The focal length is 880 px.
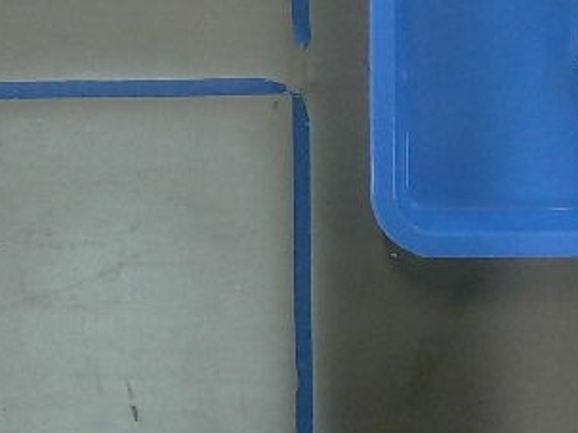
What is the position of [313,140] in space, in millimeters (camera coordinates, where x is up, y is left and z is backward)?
(45, -15, -523)

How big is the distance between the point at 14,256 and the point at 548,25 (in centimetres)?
34.6

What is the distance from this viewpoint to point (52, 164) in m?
0.524

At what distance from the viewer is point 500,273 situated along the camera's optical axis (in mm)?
533

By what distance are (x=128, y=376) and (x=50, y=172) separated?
13.2cm

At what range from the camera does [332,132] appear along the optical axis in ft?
1.715

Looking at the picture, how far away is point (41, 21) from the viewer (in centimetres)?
51.4

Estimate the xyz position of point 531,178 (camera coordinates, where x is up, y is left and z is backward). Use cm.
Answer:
(2.3, -14.3, -52.5)

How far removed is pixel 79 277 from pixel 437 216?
217 millimetres

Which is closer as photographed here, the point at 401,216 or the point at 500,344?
the point at 401,216

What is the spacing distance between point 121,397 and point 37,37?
0.729ft

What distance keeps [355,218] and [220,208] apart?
8.1 cm

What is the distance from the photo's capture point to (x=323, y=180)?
0.526m

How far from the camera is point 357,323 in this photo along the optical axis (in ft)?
1.760

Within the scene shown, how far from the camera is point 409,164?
1.717 feet

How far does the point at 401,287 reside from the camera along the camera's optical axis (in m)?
0.534

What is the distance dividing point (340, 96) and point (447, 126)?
6.6 cm

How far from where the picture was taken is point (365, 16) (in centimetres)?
51.4

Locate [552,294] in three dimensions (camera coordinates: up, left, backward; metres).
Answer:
(-0.046, -0.157, -0.535)

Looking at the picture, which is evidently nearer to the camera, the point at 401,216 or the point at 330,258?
the point at 401,216
